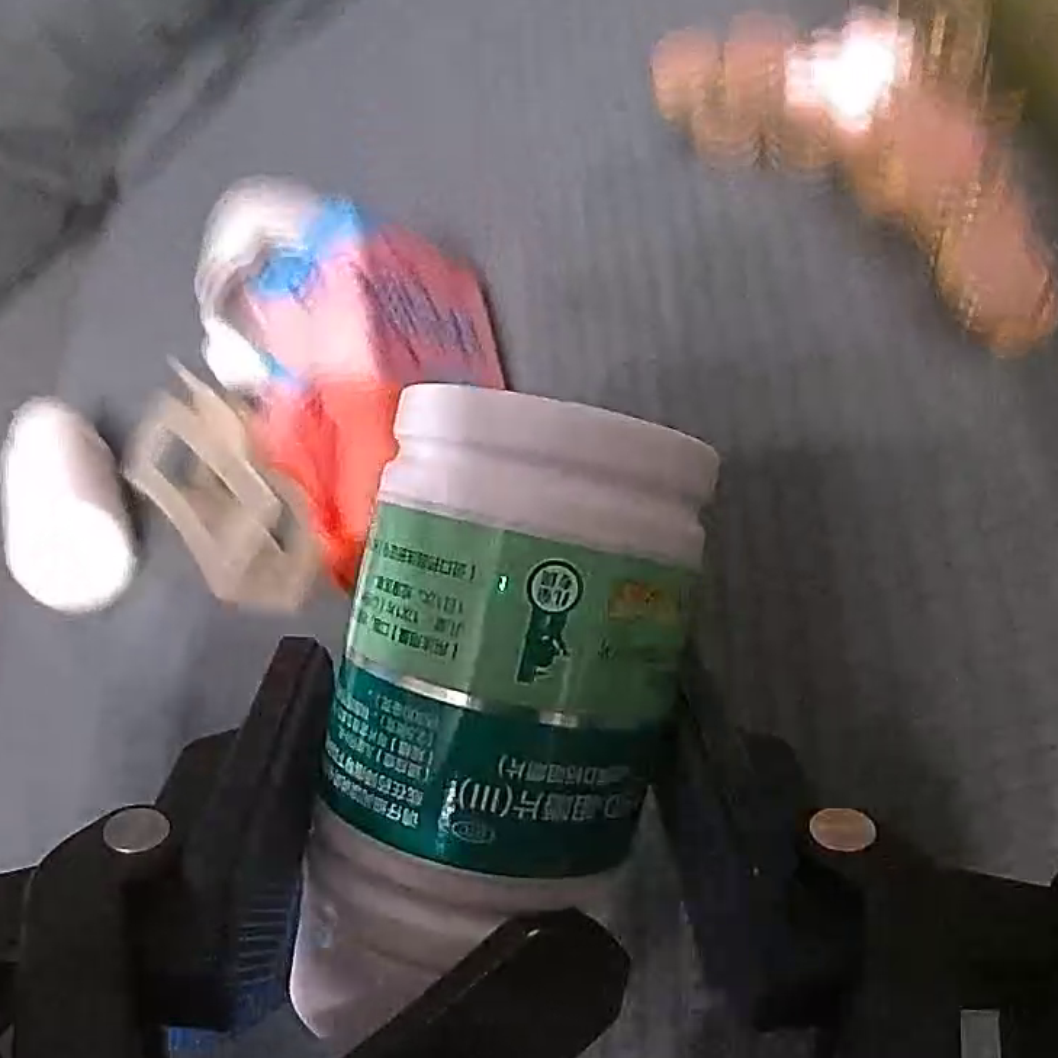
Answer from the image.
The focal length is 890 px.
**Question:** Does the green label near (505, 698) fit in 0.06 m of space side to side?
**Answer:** yes

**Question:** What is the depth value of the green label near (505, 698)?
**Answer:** 93 mm

